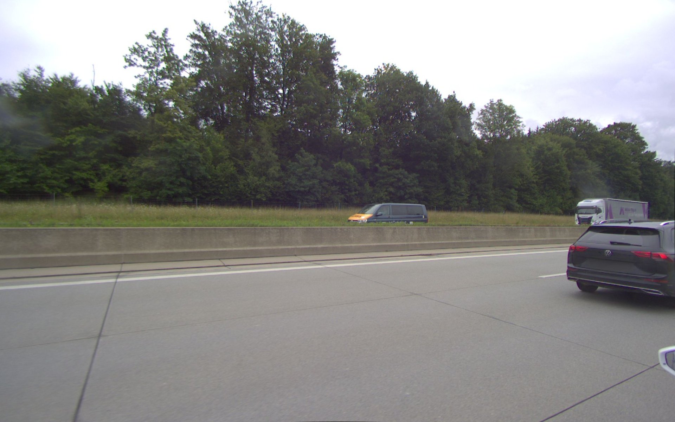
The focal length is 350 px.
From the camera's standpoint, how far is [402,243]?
14.0 metres

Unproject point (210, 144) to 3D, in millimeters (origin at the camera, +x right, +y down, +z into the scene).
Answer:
(-16705, -8514, 44553)

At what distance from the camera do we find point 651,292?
511 cm

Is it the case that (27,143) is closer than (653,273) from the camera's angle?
No

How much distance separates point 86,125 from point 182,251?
40517mm

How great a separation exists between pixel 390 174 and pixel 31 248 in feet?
175

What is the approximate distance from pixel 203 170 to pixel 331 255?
36281 millimetres

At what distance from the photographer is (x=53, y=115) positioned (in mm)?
40636

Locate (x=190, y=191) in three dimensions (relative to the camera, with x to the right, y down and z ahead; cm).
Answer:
(-1861, -267, 4317)

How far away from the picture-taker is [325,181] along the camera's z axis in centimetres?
5143

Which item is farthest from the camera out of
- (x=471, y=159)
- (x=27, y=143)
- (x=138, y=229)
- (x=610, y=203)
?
(x=471, y=159)

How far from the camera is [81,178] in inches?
1548

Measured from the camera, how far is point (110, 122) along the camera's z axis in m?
43.8

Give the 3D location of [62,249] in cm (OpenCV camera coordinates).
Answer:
(-683, 85, 851)

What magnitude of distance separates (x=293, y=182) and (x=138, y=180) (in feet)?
60.9

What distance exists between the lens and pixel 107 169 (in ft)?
133

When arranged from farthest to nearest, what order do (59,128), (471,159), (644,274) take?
(471,159)
(59,128)
(644,274)

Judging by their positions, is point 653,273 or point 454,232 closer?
point 653,273

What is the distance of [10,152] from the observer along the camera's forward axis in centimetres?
3442

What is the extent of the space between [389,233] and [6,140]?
137 feet

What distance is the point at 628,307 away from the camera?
4.53 metres

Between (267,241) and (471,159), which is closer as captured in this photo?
(267,241)

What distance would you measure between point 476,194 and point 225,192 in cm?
5180
